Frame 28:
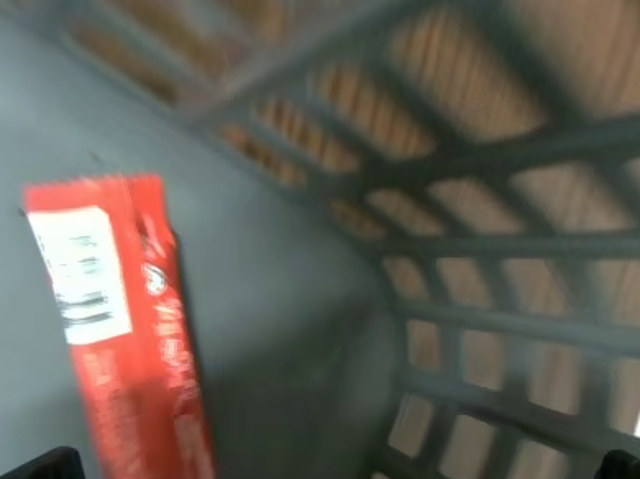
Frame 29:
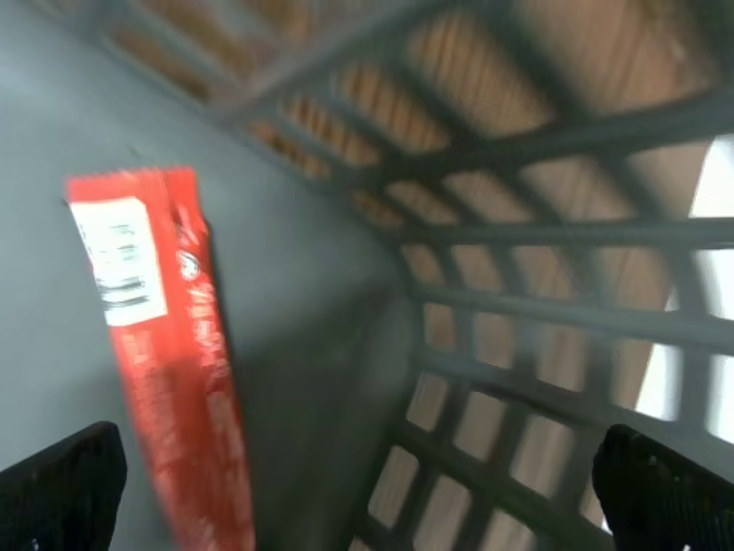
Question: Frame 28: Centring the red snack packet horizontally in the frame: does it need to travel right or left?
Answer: Right

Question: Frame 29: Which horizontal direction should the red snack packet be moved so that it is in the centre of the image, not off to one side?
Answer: Right

